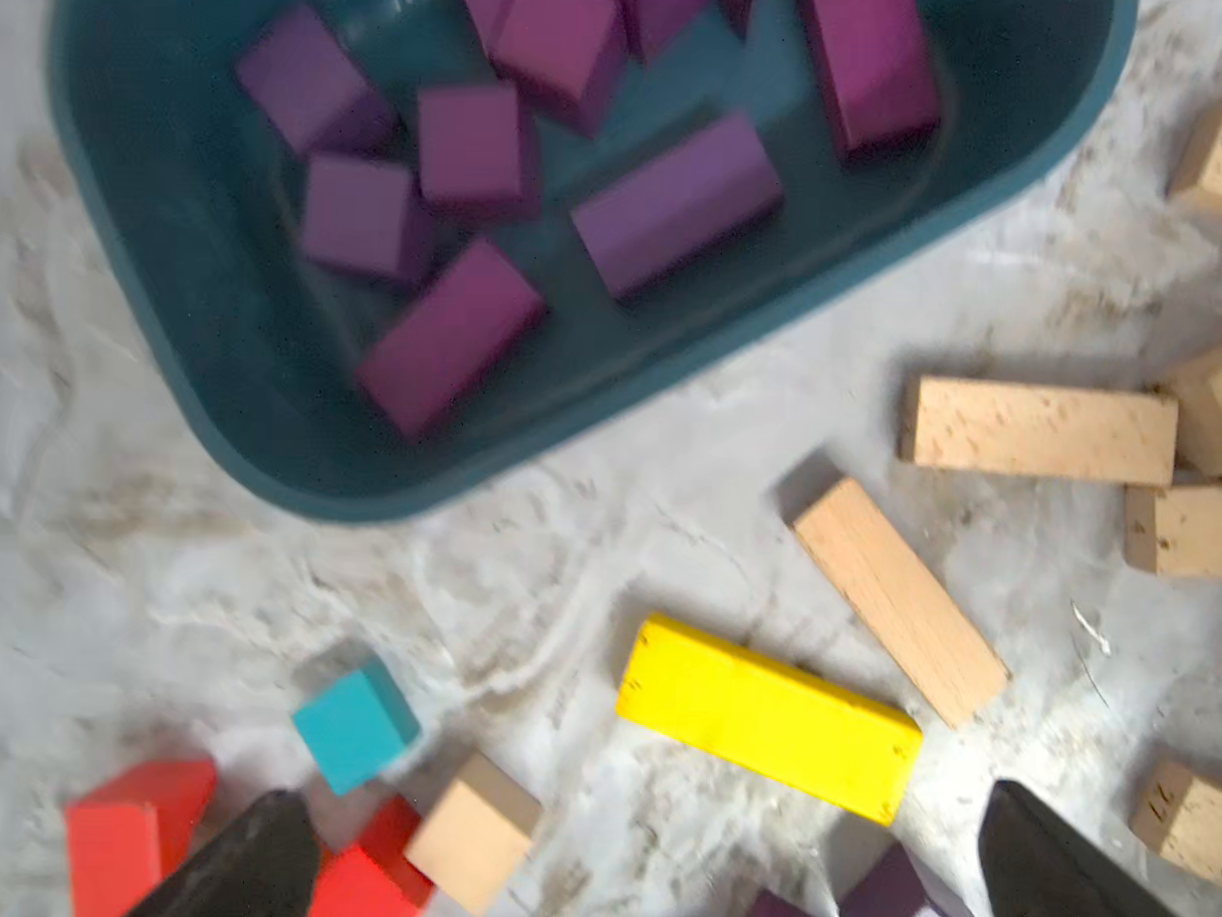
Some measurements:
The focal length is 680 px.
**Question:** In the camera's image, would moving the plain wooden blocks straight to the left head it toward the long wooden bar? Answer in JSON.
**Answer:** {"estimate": "yes"}

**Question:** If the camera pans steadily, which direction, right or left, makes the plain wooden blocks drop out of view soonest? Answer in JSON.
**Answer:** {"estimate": "left"}

